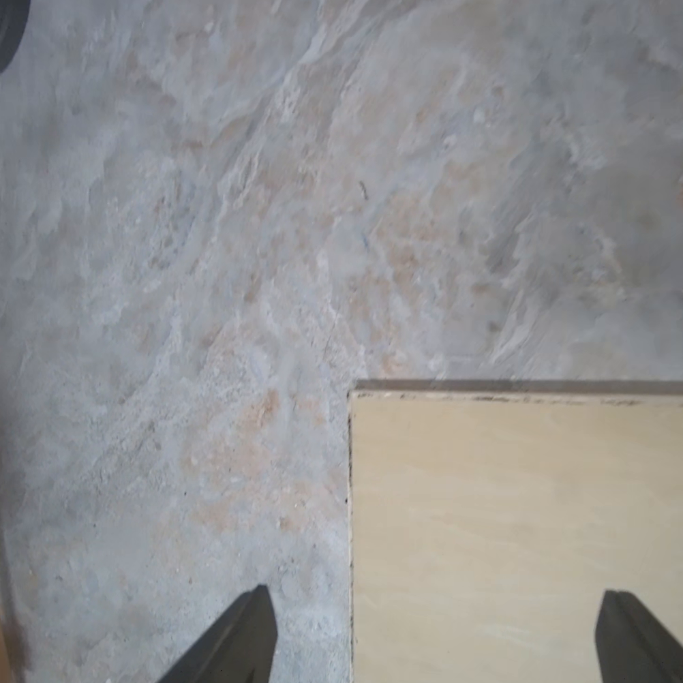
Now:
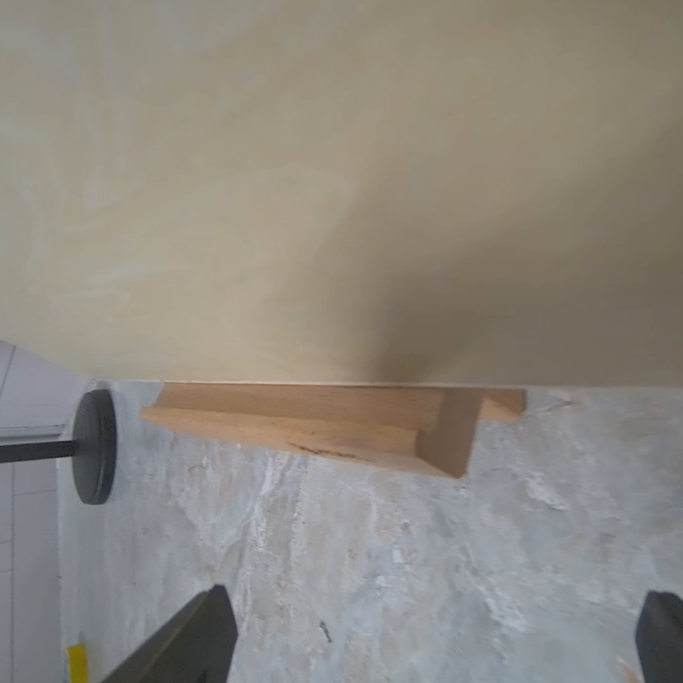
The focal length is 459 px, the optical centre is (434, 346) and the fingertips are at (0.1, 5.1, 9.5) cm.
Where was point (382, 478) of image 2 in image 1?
[483, 44]
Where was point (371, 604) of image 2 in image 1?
[431, 161]
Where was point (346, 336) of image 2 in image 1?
out of view
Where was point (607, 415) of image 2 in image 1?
out of view
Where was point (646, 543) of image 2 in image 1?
out of view
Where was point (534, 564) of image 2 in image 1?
[631, 114]
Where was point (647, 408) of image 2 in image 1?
out of view
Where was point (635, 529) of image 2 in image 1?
out of view
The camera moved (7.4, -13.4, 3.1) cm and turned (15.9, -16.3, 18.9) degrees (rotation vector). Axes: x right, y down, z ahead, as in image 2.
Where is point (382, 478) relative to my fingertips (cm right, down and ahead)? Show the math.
In image 1: (483, 44)
Lens distortion: small, but non-square pixels can throw off triangulation
Depth by eye: about 20.3 cm
Right of the camera: about -2.3 cm
Down from the camera: about 5.4 cm
From the fingertips = (right, down, depth) - fingertips = (-2.3, 5.4, 20.3) - (0.1, 5.1, 9.5) = (-2.4, 0.3, 10.8) cm
Between the fingers? no
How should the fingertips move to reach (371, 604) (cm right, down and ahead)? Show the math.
In image 1: (431, 161)
Lens distortion: small, but non-square pixels can throw off triangulation
Depth by eye: about 20.3 cm
Right of the camera: about -2.8 cm
Down from the camera: about 10.6 cm
From the fingertips = (right, down, depth) - fingertips = (-2.8, 10.6, 20.3) - (0.1, 5.1, 9.5) = (-2.9, 5.5, 10.8) cm
Between the fingers? no
